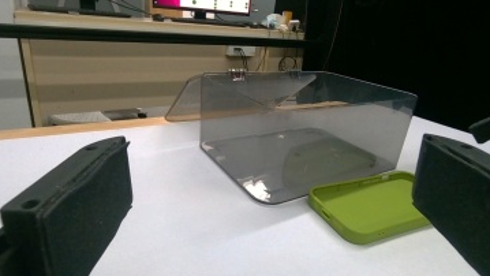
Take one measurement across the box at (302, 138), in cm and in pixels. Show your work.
Actual size: about 25.7 cm
Opposite edges: (199, 138), (404, 138)
Size in the image = 404 - 199 = 205 px
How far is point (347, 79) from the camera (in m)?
0.449
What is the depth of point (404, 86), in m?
1.161
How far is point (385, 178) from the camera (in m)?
0.348
